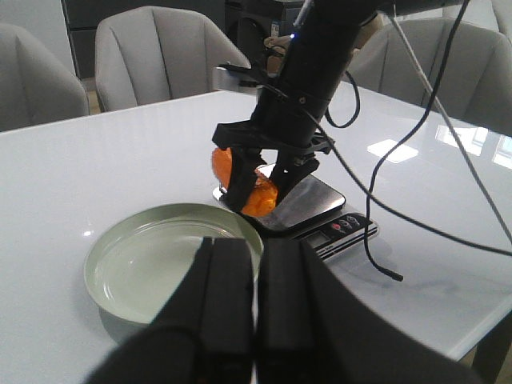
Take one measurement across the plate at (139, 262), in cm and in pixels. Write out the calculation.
Physical size ≈ 19.2 cm
Edge pixels: (88, 291), (248, 223)
Apparent size = √((248 − 88)² + (291 − 223)²) = 174 px
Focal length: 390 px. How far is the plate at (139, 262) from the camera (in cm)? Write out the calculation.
Distance = focal length × physical size ÷ apparent size = 390 × 19.2 ÷ 174 = 43.0 cm
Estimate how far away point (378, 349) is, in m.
0.064
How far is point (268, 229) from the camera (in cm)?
47.2
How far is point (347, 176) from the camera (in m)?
0.665
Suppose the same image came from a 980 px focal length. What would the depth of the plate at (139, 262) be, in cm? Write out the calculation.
Distance = focal length × physical size ÷ apparent size = 980 × 19.2 ÷ 174 = 108.1 cm
